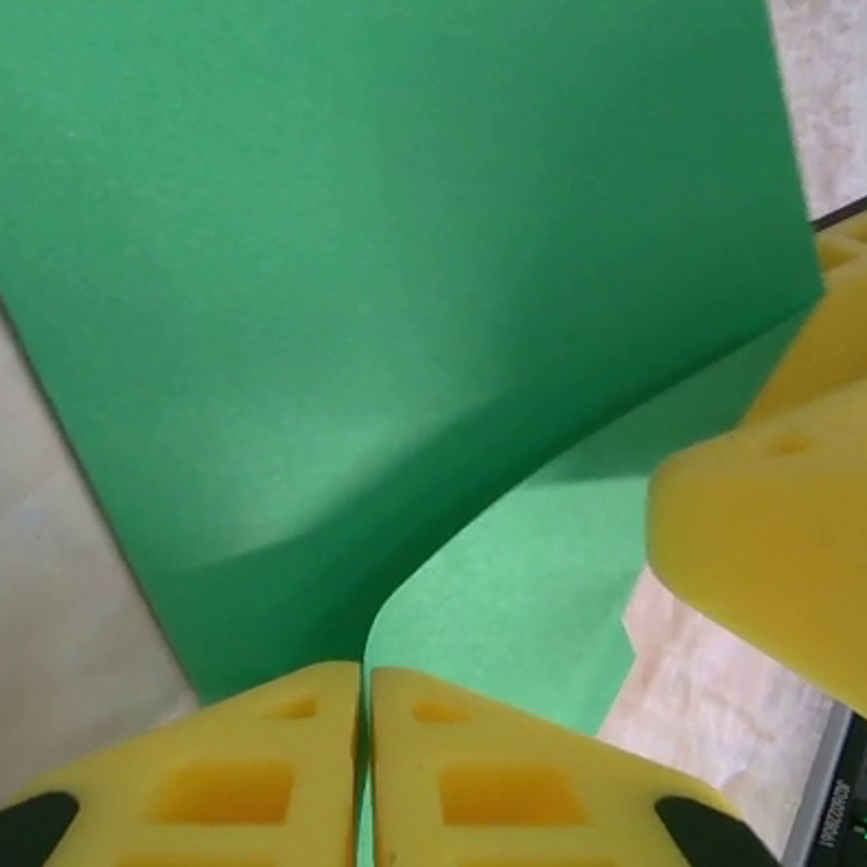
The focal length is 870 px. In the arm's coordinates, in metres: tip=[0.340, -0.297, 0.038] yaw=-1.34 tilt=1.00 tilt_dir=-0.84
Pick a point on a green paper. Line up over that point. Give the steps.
Green paper: at (362, 176)
Spot straight below the gripper: (247, 671)
Error right in the picture ~ -0.002 m
Error up in the picture ~ 0.057 m
Picture right, in the arm's axes = (cos(yaw), sin(yaw)) = (cos(-1.34), sin(-1.34)) = (0.229, -0.973)
Picture up, in the arm's axes = (-sin(yaw), cos(yaw)) = (0.973, 0.229)
Move = error right * picture right + error up * picture up = -0.002 * (0.229, -0.973) + 0.057 * (0.973, 0.229) = (0.055, 0.015) m
Goal = tip + move = (0.340, -0.297) + (0.055, 0.015) = (0.395, -0.282) m
Length of the move = sqrt(0.055**2 + 0.015**2) = 0.057 m
Already lined up (within 0.02 m)? 0.057 >= 0.02, so no
